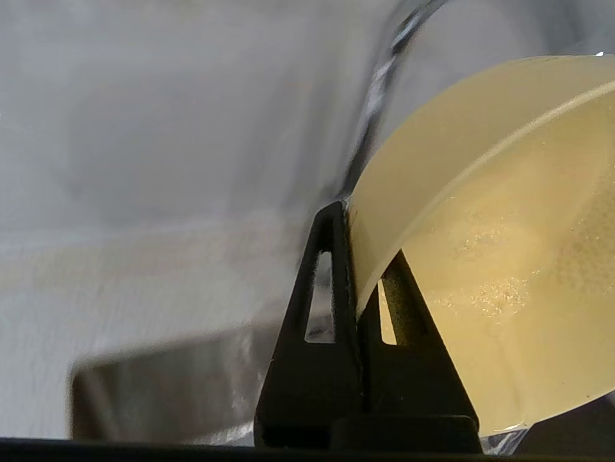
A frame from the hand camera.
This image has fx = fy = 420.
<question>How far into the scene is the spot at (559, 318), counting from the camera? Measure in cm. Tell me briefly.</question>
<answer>Looks like 15.4 centimetres.</answer>
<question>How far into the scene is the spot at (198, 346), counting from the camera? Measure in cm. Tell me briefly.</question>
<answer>Looks like 39.3 centimetres.</answer>
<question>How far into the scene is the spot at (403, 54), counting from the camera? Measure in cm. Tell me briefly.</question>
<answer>Looks like 41.5 centimetres.</answer>
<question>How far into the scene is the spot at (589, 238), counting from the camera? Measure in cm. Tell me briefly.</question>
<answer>Looks like 15.3 centimetres.</answer>
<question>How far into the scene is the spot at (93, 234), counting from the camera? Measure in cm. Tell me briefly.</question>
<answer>Looks like 41.8 centimetres.</answer>
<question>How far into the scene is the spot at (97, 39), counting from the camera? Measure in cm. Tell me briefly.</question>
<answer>Looks like 32.2 centimetres.</answer>
